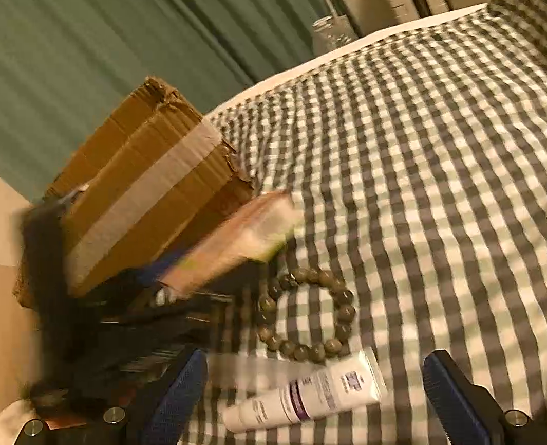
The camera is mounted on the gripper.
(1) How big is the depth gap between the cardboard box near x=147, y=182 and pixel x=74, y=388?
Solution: 16 cm
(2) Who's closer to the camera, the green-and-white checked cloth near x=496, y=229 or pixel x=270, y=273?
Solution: the green-and-white checked cloth near x=496, y=229
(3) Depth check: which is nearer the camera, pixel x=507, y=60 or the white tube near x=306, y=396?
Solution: the white tube near x=306, y=396
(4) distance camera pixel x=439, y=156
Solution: 22 cm
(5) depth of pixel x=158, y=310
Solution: 16 cm
